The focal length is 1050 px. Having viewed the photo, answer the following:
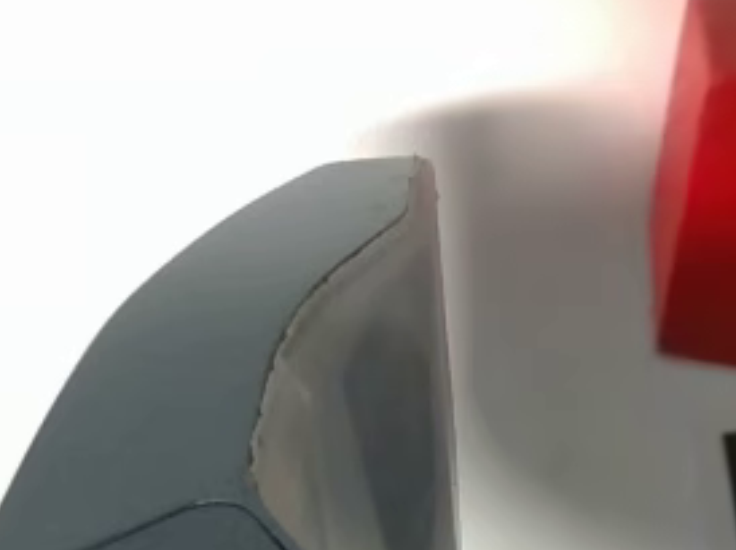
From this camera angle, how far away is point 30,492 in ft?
0.261

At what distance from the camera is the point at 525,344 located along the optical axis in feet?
0.611

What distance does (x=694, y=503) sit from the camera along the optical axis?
196 mm

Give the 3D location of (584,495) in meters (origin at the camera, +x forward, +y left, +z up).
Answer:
(0.200, -0.042, -0.042)

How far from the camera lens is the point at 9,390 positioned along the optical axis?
0.709ft

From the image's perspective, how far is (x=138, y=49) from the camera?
0.569 feet

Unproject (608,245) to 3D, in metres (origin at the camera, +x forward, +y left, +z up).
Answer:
(0.173, -0.040, 0.005)

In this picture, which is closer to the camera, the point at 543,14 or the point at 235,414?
the point at 235,414

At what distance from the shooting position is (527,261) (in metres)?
0.178

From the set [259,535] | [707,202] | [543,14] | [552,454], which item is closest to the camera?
[259,535]

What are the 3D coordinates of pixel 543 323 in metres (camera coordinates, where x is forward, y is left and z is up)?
(0.183, -0.031, -0.009)

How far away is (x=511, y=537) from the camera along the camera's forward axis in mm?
209

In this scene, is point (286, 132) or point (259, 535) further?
point (286, 132)

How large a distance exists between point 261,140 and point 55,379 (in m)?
0.071

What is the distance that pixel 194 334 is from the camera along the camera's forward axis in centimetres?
9.2

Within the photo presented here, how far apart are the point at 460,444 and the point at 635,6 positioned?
0.089 m

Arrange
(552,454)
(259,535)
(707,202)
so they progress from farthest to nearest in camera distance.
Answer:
(552,454), (707,202), (259,535)

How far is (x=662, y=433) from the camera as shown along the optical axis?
0.622 feet

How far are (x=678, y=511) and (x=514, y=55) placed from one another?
0.310 feet

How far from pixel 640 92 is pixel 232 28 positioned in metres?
0.065

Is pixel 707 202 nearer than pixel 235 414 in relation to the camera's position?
No

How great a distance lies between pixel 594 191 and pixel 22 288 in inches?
4.28
